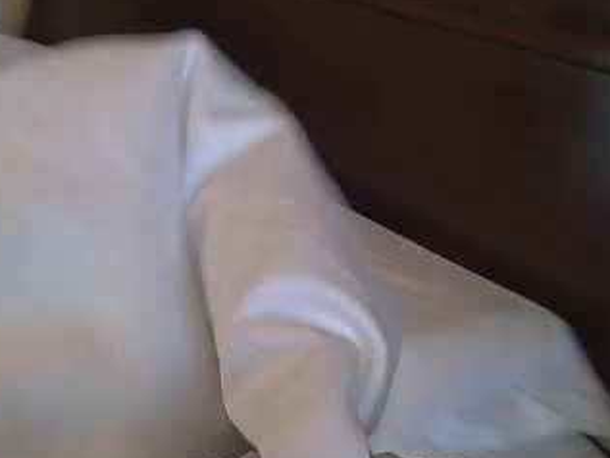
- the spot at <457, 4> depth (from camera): 992 millimeters
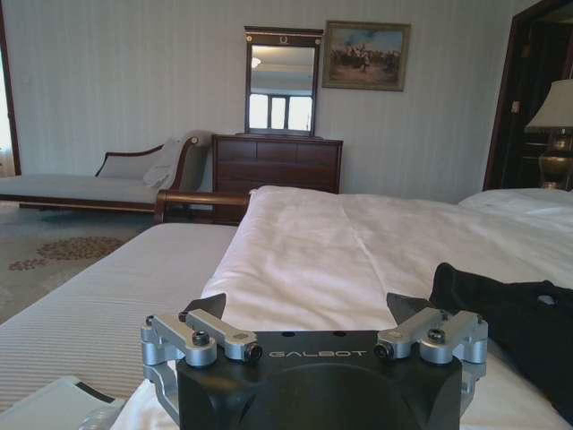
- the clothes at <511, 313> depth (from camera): 410 millimeters
